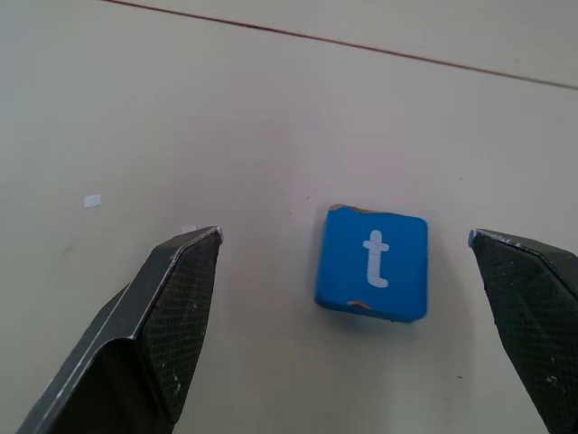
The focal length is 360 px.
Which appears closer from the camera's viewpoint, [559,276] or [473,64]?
[559,276]

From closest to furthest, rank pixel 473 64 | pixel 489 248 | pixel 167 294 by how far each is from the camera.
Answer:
pixel 167 294 < pixel 489 248 < pixel 473 64

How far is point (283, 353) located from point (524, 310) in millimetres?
58

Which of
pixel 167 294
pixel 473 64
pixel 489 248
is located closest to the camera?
pixel 167 294

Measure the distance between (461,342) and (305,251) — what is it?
0.052m

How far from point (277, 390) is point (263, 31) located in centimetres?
15.0

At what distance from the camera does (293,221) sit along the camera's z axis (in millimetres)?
117

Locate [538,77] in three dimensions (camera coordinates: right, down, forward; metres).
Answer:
(0.119, -0.065, 0.164)

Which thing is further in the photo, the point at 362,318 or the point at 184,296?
the point at 362,318

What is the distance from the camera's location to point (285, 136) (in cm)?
13.4

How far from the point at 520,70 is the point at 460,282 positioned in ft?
0.389

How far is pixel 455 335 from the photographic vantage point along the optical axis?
0.102 metres

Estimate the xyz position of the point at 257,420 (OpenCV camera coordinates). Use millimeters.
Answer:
(-7, 50, 86)

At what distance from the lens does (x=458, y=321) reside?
10.4cm

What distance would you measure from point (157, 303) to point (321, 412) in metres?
0.054

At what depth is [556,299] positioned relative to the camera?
6.5cm

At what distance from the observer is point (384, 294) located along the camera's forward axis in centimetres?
9.8

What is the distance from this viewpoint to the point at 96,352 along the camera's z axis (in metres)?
0.055

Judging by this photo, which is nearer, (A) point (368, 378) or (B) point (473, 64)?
(A) point (368, 378)

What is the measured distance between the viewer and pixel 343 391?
94 millimetres

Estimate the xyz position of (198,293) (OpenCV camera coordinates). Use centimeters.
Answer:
(-1.9, 1.7, 7.9)

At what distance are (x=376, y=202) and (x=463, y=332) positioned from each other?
0.049m

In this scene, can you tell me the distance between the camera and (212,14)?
0.167 meters
